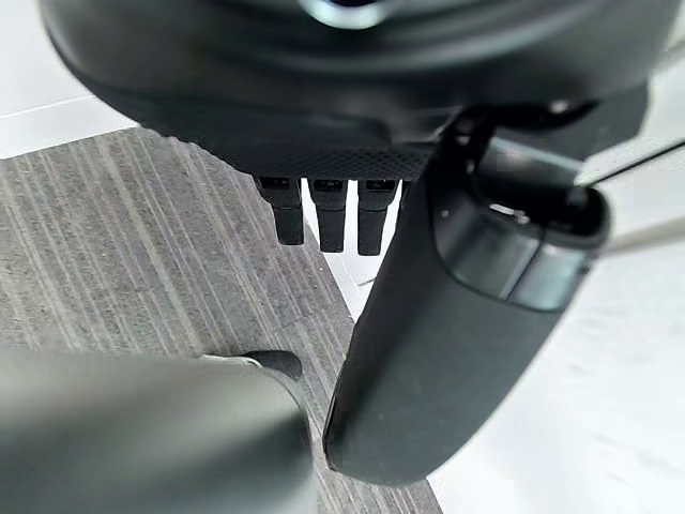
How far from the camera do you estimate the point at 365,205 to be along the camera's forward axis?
0.408ft

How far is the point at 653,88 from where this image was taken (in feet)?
0.411

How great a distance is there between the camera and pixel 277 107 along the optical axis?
5.0 centimetres

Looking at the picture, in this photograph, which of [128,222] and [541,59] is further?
[128,222]

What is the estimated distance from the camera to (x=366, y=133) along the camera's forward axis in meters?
0.053

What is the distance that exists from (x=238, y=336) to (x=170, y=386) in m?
0.562

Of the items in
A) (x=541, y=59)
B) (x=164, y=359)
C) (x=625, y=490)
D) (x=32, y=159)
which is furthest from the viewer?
(x=32, y=159)

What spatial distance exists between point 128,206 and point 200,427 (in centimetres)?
64.5

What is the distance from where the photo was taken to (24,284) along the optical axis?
0.503 meters

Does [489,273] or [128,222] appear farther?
[128,222]

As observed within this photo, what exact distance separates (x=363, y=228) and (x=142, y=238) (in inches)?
22.33

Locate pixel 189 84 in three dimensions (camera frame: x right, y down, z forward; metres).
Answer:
(-0.025, -0.028, 0.048)

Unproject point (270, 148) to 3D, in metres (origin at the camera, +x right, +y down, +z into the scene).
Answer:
(-0.017, -0.025, 0.064)

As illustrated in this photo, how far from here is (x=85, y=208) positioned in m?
0.546

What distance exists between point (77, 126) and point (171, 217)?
189 millimetres

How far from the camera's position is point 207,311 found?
57.9 centimetres

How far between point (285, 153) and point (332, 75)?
0.025m

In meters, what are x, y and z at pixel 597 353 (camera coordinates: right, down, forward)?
(0.157, 0.053, 0.209)

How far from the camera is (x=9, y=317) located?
490mm

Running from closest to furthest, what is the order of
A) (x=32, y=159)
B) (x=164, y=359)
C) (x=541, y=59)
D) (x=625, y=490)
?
1. (x=541, y=59)
2. (x=164, y=359)
3. (x=625, y=490)
4. (x=32, y=159)

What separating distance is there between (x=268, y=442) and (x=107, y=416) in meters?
0.032

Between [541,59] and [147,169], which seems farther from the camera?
[147,169]

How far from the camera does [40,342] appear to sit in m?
0.497
